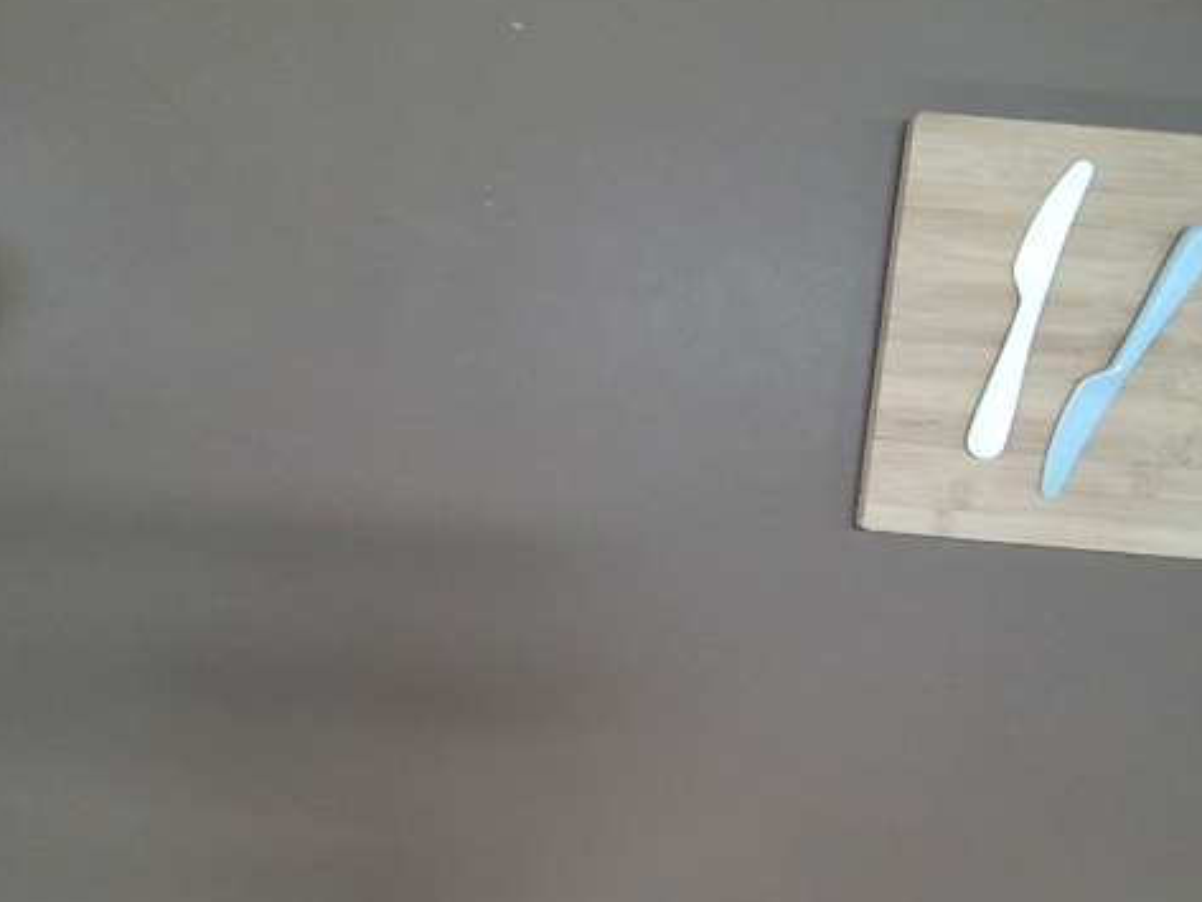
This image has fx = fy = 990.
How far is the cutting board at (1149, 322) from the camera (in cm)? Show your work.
True size ≈ 23.8 cm
Edges: (1130, 550), (1166, 132)
Apparent size = √((1166 − 1130)² + (550 − 132)²) = 420 px
Distance from the camera = focal length × true size / apparent size = 990 × 23.8 / 420 = 56.1 cm
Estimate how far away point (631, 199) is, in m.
0.57
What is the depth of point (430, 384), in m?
0.59
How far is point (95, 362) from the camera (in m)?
0.59
